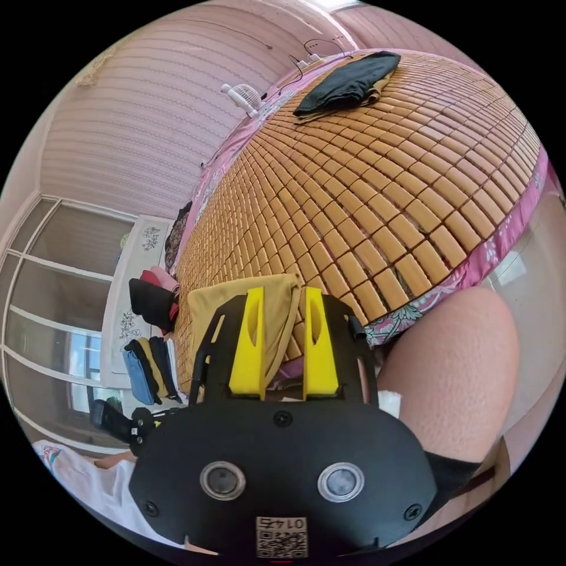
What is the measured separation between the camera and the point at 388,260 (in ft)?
0.460

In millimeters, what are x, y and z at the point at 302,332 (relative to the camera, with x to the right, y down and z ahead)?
(23, 55, 203)

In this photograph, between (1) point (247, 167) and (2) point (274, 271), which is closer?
(2) point (274, 271)

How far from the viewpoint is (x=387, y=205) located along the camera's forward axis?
0.145 m

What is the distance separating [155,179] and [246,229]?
6.183 feet

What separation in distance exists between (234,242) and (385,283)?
340 mm

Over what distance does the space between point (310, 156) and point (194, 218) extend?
0.940m

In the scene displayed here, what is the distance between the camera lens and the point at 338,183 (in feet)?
0.635

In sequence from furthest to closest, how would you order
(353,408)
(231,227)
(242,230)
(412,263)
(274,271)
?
(231,227) → (242,230) → (274,271) → (412,263) → (353,408)

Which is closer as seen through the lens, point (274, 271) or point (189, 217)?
point (274, 271)

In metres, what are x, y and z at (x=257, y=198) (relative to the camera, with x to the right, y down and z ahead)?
(-0.060, -0.205, 0.339)

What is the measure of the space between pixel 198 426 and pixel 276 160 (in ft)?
1.514

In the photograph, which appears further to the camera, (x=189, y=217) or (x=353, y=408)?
(x=189, y=217)

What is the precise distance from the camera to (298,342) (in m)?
0.205

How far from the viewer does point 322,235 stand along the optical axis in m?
0.201

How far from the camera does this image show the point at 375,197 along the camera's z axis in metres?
0.155

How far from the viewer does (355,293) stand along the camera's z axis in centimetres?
16.0

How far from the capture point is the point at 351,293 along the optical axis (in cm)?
16.3

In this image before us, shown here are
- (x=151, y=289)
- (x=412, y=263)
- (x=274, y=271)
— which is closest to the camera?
(x=412, y=263)

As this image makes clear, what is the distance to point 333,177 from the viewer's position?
20.0 cm

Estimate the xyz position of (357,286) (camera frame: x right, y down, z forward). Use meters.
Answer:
(0.076, -0.003, 0.160)

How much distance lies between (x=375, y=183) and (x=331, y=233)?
0.086 metres

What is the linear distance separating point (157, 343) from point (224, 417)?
2.917 ft
